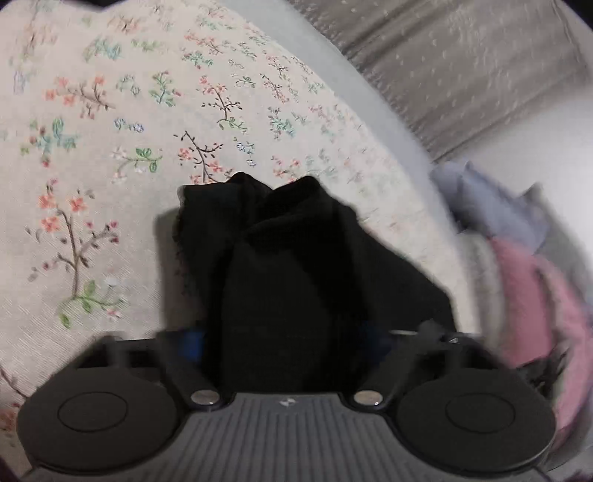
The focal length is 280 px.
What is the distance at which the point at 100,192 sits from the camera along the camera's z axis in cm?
12.0

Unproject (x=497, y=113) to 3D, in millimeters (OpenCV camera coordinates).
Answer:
(1747, -1190, 1591)

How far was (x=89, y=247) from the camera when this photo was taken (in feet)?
0.349

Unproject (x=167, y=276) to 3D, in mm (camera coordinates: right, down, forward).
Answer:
(-61, 10, 131)

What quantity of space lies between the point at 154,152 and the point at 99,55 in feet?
0.401

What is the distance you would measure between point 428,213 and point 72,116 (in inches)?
26.74

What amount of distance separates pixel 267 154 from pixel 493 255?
881mm

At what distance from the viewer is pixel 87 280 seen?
0.328 ft

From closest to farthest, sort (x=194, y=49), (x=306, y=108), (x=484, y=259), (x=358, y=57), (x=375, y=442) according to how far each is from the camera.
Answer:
(x=375, y=442)
(x=194, y=49)
(x=306, y=108)
(x=484, y=259)
(x=358, y=57)

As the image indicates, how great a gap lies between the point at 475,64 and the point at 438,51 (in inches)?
13.07

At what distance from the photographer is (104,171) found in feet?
0.410

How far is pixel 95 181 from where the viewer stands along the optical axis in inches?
4.70

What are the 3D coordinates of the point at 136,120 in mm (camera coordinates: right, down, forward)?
(-103, -92, 152)

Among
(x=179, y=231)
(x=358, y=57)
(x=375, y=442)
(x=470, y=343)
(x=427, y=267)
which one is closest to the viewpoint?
(x=375, y=442)

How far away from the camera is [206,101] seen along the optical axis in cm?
21.0

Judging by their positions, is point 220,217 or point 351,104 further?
point 351,104

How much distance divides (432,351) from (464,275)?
745 millimetres

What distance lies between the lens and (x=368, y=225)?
31.4cm

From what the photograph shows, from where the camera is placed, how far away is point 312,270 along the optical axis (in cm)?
14.6

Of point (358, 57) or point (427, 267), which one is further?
point (358, 57)

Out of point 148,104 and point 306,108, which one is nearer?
point 148,104

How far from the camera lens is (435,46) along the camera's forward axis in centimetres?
140.6

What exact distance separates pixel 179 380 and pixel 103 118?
16.6 centimetres
